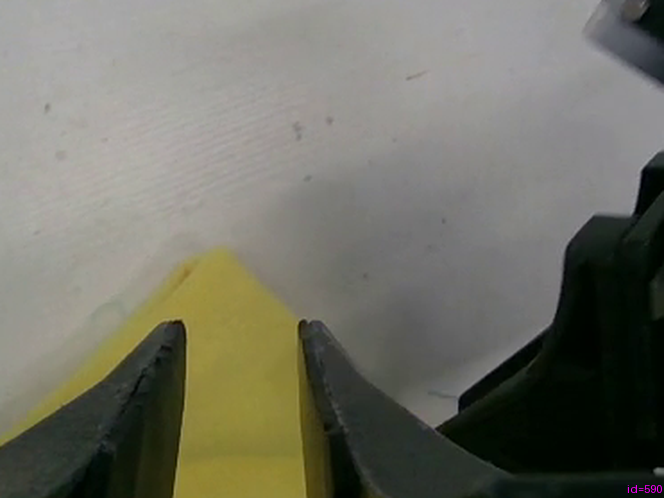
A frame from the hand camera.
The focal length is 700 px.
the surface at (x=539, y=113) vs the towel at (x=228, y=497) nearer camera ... The towel at (x=228, y=497)
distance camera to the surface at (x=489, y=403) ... 21.2 cm
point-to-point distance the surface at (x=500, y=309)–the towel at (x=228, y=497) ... 14.7 cm
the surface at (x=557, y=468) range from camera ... 20.5 cm
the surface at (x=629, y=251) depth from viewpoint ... 15.6 cm
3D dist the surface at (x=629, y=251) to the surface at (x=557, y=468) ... 7.9 cm
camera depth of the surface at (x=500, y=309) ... 32.5 cm
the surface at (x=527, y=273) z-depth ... 33.2 cm
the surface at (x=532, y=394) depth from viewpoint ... 19.9 cm
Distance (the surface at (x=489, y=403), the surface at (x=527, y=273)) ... 13.2 cm
